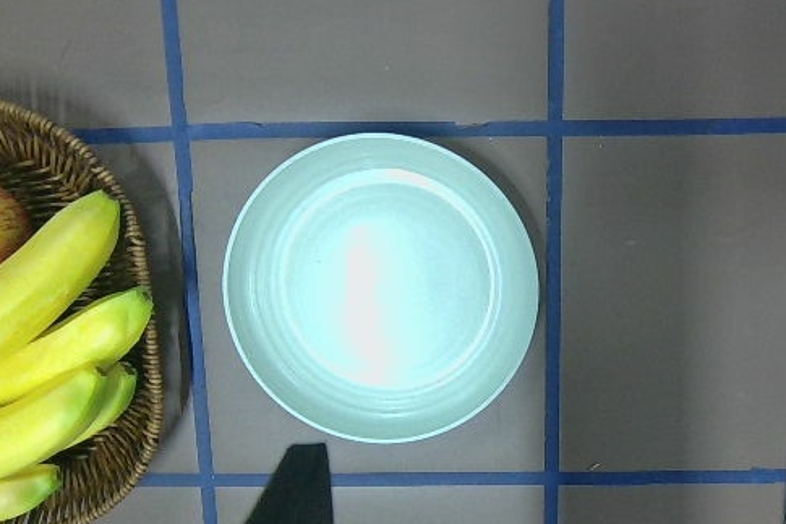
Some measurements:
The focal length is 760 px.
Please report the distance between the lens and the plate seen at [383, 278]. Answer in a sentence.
Along the camera's viewing axis, the plate seen at [383, 278] is 19.5 inches out.
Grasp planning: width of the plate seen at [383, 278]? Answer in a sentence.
To fit around the plate seen at [383, 278], the fingers should spread 7.8 inches.
